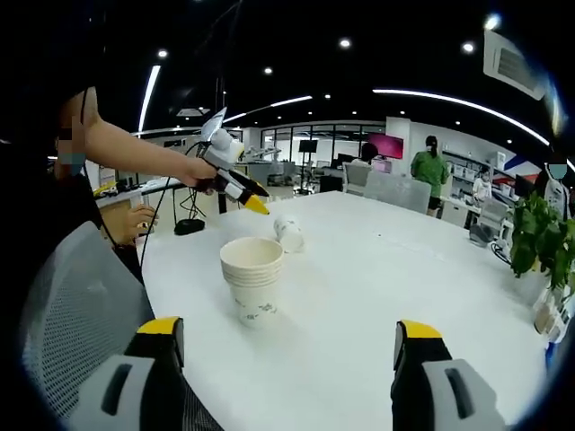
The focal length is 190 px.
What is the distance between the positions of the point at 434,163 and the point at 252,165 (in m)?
3.889

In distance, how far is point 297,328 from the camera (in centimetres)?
23.1

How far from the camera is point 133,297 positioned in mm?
228

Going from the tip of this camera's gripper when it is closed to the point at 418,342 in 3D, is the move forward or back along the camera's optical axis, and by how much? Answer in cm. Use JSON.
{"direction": "back", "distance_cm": 6.2}

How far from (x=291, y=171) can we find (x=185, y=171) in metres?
4.742

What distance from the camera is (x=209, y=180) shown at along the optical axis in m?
0.384

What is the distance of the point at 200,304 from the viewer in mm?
253

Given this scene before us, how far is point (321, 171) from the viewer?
4621 mm

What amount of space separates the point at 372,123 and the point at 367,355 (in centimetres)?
562.3

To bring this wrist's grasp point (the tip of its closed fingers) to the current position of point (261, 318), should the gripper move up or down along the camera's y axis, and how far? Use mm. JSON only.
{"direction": "down", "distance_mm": 57}

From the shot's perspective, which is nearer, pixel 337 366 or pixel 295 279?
pixel 337 366

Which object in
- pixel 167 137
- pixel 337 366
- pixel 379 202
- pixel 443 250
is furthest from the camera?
pixel 167 137

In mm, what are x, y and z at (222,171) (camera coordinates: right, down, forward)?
(-135, -120, 365)

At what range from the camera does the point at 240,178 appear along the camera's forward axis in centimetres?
42.1

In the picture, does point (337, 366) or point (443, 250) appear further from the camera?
point (443, 250)

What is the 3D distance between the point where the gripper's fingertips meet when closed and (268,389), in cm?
11.7

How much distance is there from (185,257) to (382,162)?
3.049 m

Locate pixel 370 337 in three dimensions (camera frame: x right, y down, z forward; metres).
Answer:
(0.114, 0.148, 0.211)

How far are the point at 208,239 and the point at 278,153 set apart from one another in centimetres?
476.2

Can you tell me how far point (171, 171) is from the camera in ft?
1.062

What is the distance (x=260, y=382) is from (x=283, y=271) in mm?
223

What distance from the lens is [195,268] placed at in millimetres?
344

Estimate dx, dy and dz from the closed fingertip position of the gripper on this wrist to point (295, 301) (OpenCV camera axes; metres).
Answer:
(0.001, 0.059, 0.156)

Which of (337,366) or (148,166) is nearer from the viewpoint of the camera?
(337,366)

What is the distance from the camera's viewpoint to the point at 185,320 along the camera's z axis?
21.8cm

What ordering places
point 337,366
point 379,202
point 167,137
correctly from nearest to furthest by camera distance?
point 337,366 < point 379,202 < point 167,137

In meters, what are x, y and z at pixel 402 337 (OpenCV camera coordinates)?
(0.062, 0.058, 0.076)
